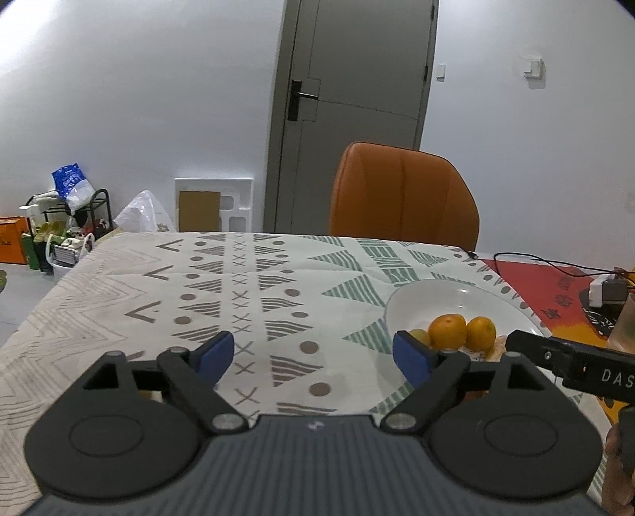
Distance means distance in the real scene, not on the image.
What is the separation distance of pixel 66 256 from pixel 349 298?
1.60 m

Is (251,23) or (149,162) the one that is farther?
(149,162)

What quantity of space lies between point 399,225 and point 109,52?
1.81m

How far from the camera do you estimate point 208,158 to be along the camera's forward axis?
4.894 feet

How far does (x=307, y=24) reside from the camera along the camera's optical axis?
1.20 metres

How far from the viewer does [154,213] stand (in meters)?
1.38

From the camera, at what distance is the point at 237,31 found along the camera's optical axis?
1.16m

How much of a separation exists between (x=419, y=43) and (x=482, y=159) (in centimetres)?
88.0

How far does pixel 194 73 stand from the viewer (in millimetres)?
1238

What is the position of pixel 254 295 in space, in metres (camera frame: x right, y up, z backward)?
(-0.070, -0.035, -0.340)

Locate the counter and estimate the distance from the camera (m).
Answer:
[246, 286], 0.353 m

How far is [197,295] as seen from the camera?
0.33 metres

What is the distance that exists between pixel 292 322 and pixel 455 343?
168mm

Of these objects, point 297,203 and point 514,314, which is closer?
point 514,314

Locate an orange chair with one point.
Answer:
(403, 195)

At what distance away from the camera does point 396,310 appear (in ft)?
0.97

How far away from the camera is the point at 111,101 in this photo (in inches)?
47.00

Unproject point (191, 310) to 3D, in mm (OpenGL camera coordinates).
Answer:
(-134, -49, -299)

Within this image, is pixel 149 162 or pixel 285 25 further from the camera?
pixel 149 162
